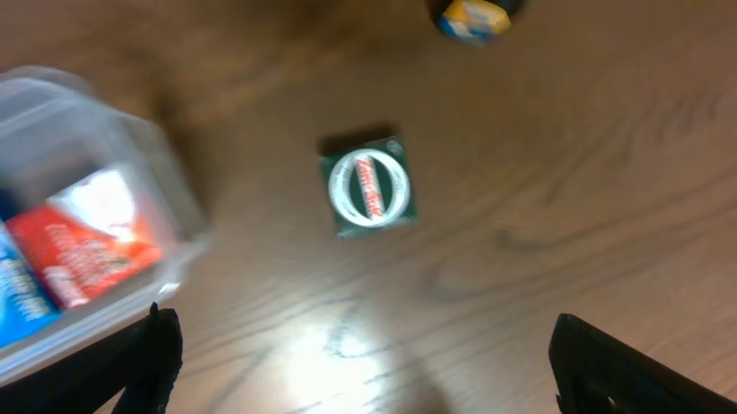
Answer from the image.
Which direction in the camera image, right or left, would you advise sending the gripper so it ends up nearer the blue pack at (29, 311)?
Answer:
left
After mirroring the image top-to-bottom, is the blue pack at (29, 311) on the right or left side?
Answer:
left
